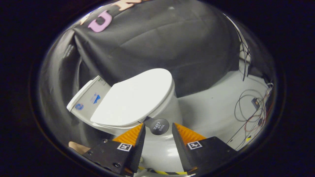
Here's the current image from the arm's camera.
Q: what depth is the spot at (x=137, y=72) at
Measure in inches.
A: About 20.1 inches.
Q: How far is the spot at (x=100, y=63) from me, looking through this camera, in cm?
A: 47.3 centimetres or so.
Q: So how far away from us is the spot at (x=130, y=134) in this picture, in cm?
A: Roughly 8.4 centimetres.
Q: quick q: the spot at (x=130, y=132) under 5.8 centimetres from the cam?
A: no
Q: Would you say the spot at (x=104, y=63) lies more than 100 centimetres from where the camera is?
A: no
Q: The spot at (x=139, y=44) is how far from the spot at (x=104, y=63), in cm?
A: Close to 34.6 centimetres.
